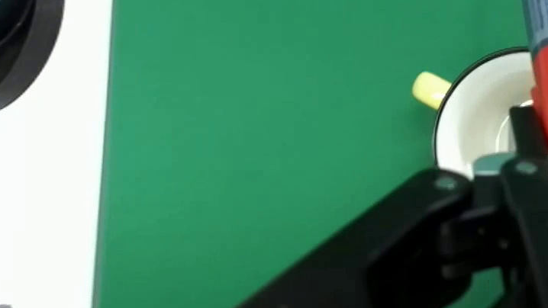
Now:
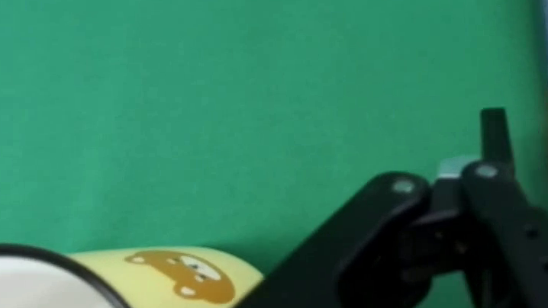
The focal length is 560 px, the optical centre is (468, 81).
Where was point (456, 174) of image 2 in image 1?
on the gripper
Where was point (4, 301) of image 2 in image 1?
[504, 83]
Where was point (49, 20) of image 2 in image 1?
out of view
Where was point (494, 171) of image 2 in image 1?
on the gripper
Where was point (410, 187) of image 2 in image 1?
on the gripper
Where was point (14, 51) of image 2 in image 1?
out of view
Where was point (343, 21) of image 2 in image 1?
out of view
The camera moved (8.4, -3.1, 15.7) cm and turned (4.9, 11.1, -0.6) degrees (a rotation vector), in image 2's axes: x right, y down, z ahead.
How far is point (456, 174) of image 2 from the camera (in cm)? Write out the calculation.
In image 1: it moves with the camera, so can't triangulate
Depth ~ 13.5 cm
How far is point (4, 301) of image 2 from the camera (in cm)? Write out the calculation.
In image 1: (504, 83)
Lens distortion: small
With the camera's turn undone = (504, 83) rotated by (-4.9, -11.1, 0.6) degrees = (395, 131)
Disparity in x = 395 - 4 = 391 px
Pixels from centre = 395 - 468 = -73 px
Depth = (focal length * move right - pixels from centre * move ahead) / disparity = (560 * 8.4 - (-73) * 15.7) / 391 = (4704 - (-1146.1)) / 391 = 5850.1 / 391 = 15.0 cm
